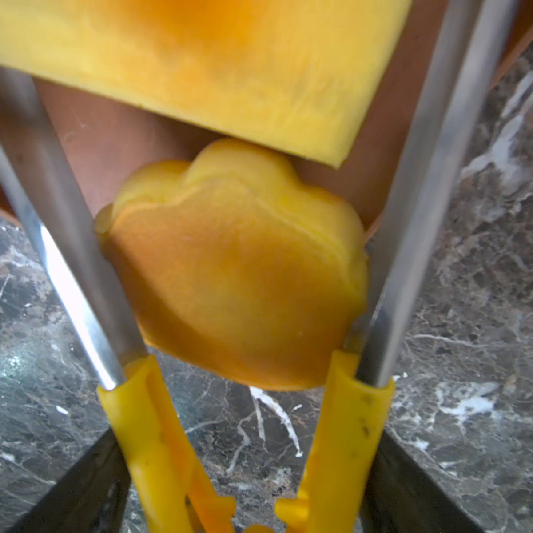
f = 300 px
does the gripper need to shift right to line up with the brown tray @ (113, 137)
No.
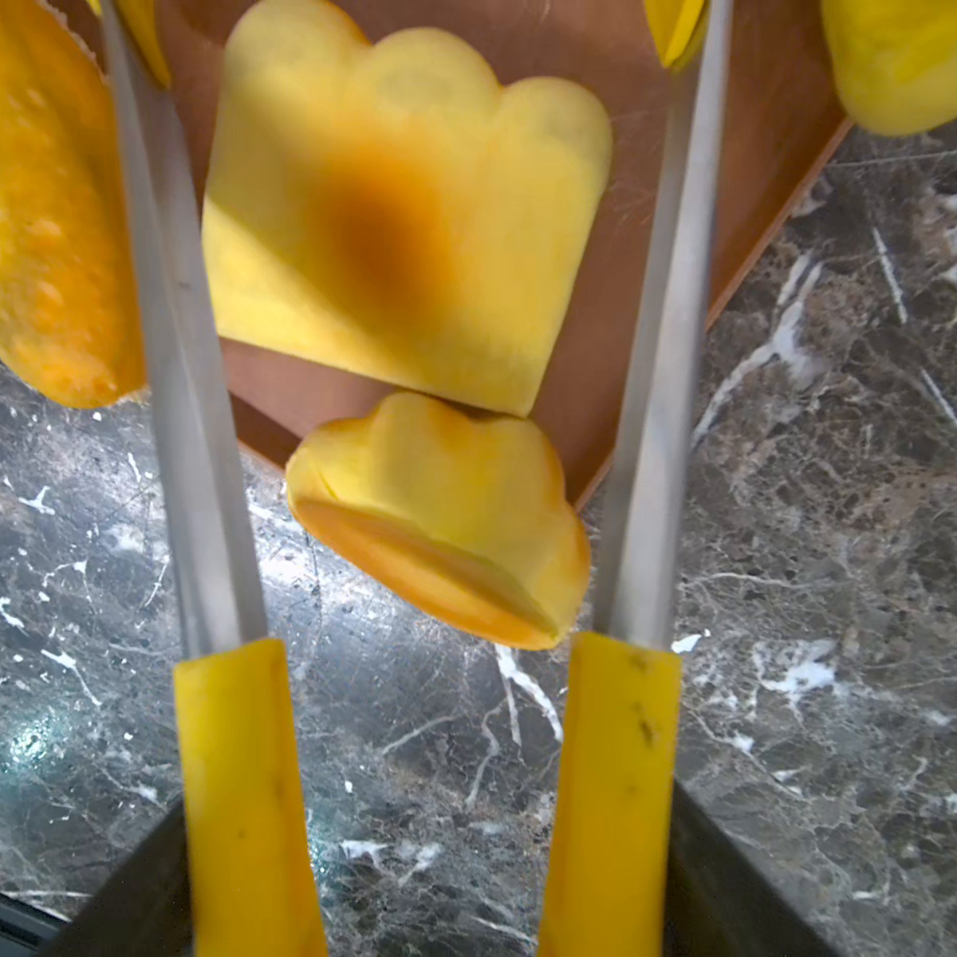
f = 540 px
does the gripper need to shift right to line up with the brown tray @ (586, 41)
Yes.
